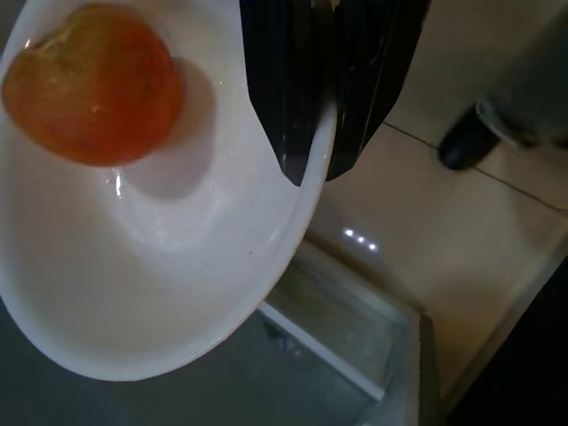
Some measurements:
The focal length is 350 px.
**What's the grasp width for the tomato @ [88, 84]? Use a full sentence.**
In reality, the tomato @ [88, 84] is 56 millimetres wide.

